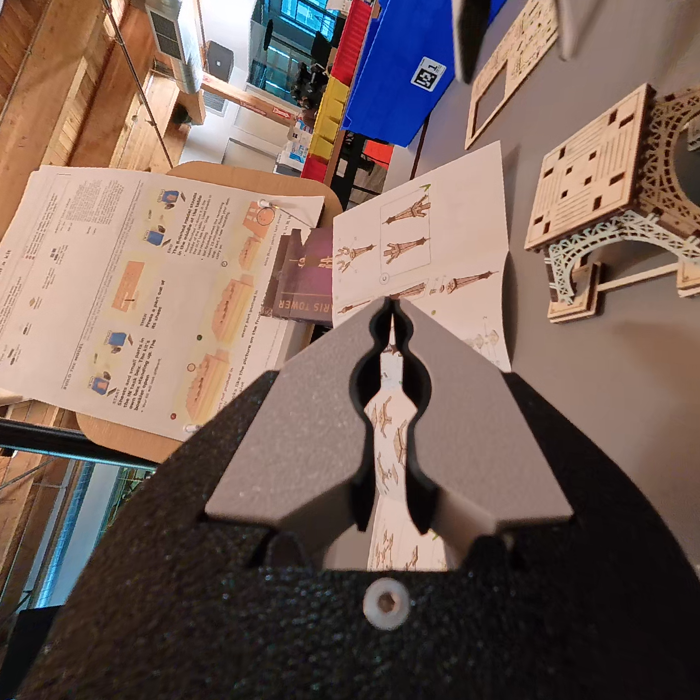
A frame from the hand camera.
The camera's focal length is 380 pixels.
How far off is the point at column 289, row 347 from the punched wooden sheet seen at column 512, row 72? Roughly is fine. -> Around 31cm.
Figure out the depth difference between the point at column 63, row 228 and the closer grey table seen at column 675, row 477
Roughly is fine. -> by 41cm
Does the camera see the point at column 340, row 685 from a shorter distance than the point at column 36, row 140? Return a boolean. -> true
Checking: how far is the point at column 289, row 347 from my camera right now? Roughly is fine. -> Looks like 39cm.
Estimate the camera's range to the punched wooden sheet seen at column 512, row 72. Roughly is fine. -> 29cm or so.
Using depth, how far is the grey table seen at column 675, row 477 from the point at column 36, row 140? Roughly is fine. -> Looks like 508cm.
